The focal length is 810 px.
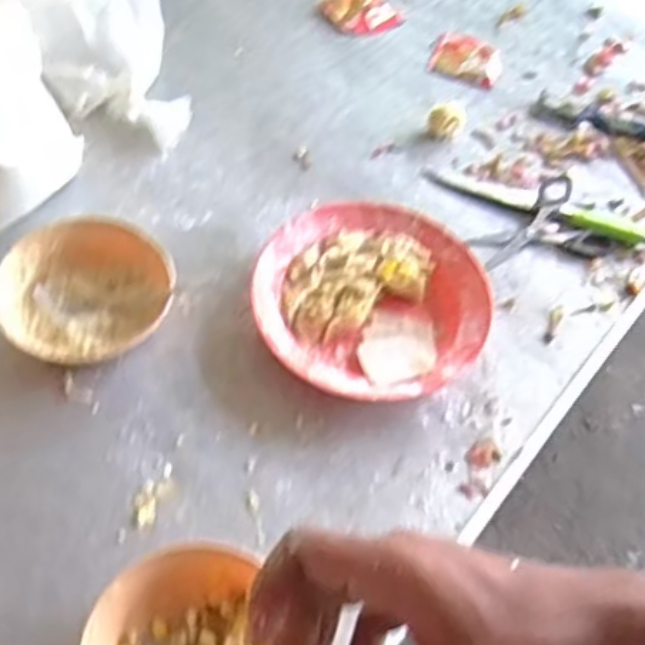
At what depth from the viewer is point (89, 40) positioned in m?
0.871

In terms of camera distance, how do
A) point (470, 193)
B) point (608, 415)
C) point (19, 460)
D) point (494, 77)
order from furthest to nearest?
point (608, 415) > point (494, 77) > point (470, 193) > point (19, 460)

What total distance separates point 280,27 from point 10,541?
651 mm

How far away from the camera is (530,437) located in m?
0.690

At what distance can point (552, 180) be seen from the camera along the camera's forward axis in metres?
0.849

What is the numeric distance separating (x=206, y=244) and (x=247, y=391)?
0.542 feet

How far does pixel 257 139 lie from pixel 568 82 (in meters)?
0.381

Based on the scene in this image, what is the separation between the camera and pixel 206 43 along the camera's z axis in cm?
90.6

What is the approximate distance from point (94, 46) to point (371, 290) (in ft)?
1.382

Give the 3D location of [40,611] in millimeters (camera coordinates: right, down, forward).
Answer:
(-198, 203, 564)

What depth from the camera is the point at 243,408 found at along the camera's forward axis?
67.1 cm

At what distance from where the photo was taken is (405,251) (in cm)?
75.8

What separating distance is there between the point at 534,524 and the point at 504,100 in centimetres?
79.0

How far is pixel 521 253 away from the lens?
801 mm

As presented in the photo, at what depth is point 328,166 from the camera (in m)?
0.833

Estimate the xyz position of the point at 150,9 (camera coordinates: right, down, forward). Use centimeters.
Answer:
(-19.8, -36.0, 92.4)

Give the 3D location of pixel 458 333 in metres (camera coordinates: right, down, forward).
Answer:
(0.120, 0.009, 0.713)

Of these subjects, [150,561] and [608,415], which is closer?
[150,561]

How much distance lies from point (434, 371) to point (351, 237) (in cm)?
15.8

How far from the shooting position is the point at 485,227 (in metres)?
0.815

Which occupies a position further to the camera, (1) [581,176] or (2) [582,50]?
(2) [582,50]

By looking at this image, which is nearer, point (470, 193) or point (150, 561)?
point (150, 561)

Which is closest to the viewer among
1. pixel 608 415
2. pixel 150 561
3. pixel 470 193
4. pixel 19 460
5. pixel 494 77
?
pixel 150 561
